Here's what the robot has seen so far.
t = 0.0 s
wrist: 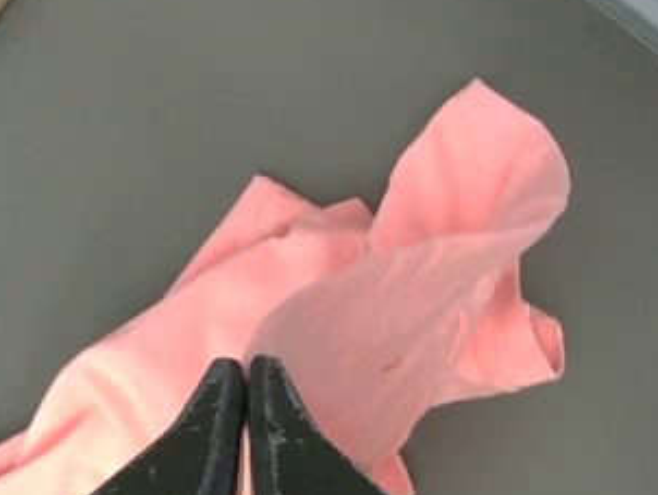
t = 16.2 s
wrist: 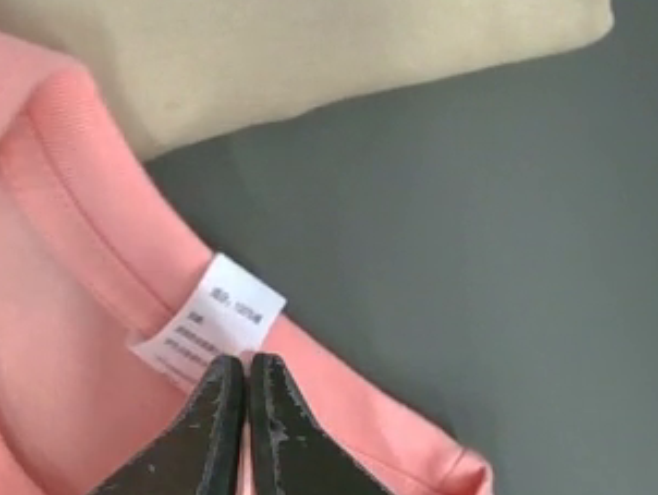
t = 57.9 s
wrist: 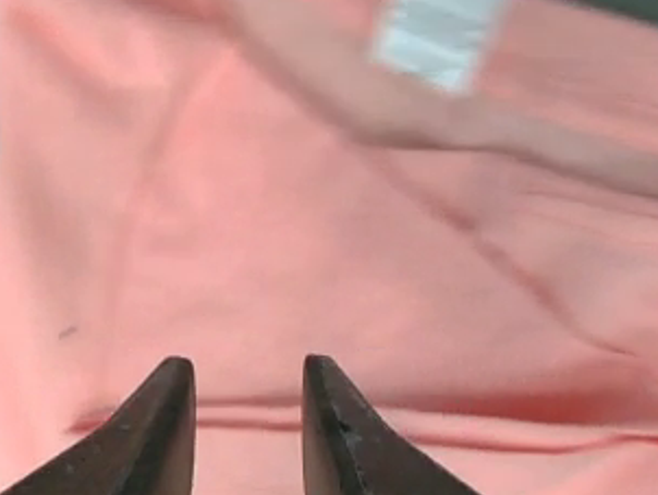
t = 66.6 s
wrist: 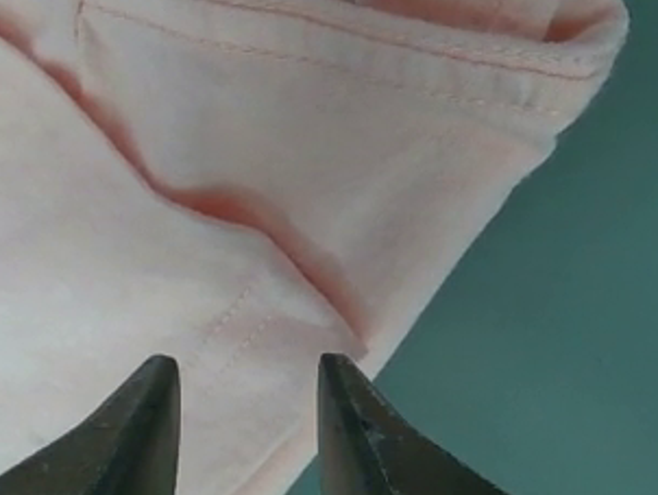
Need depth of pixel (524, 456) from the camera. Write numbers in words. seven inches
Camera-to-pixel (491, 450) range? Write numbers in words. seven inches
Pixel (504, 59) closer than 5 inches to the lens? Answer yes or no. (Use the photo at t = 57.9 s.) no
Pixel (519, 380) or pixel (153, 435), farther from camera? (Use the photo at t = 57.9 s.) pixel (519, 380)
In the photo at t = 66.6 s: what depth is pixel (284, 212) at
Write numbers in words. six inches
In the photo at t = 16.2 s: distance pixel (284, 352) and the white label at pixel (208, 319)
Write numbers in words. one inch
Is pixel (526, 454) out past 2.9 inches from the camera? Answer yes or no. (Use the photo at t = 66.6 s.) yes
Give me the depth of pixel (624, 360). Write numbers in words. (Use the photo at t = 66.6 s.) seven inches
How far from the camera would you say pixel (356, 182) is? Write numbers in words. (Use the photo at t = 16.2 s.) nine inches
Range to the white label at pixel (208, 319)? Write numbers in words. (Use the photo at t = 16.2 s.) eight inches
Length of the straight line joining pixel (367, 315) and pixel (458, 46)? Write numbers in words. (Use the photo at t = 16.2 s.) three inches
